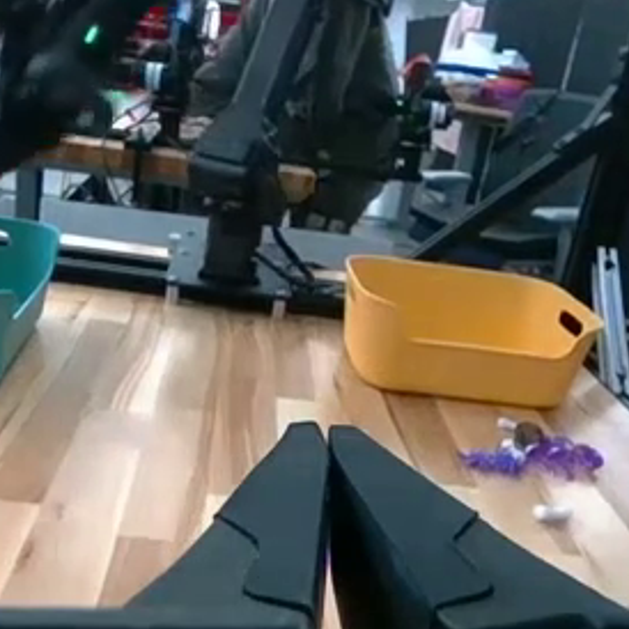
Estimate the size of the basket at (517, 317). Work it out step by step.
Real size ≈ 19.9 cm
Edges: (345, 317), (588, 350)
Size in the image = √((588 - 345)² + (350 - 317)²) = 245 px
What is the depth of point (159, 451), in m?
0.482
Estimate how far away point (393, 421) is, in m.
0.571
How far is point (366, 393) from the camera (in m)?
0.610
